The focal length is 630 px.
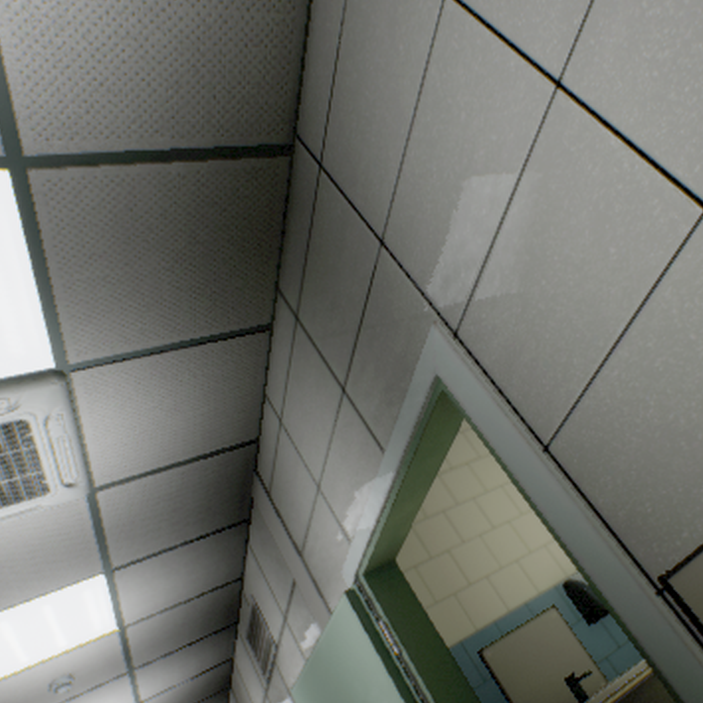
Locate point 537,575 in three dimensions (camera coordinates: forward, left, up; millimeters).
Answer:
(3747, -1174, -1412)

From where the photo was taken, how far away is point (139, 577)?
466 centimetres

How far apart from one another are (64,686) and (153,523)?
2034 mm

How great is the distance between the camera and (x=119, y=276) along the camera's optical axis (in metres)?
2.81

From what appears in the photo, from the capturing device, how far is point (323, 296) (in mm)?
2849

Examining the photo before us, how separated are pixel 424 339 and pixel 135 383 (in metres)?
1.69

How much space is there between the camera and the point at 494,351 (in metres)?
1.89

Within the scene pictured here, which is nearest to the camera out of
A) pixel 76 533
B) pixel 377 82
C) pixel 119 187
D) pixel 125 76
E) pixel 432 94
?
pixel 432 94

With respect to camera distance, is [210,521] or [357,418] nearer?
[357,418]

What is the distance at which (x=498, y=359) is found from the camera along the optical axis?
1.88 meters

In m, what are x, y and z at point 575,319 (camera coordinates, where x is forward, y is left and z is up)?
(1.57, -0.58, 0.08)

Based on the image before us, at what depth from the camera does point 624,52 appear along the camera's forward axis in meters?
1.31

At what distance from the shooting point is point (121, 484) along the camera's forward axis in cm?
380

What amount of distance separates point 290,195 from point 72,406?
4.68 ft

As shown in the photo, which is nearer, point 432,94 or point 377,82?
point 432,94

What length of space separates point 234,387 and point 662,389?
2.65 meters

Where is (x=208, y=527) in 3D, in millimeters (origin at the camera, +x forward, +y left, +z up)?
(4634, 993, -1284)

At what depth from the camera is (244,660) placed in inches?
257

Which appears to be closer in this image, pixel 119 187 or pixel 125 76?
pixel 125 76

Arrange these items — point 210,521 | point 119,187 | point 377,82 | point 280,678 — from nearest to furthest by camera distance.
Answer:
point 377,82
point 119,187
point 210,521
point 280,678

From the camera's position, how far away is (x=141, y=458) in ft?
12.2

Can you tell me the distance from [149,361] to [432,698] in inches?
82.1

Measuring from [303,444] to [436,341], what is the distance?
1595mm
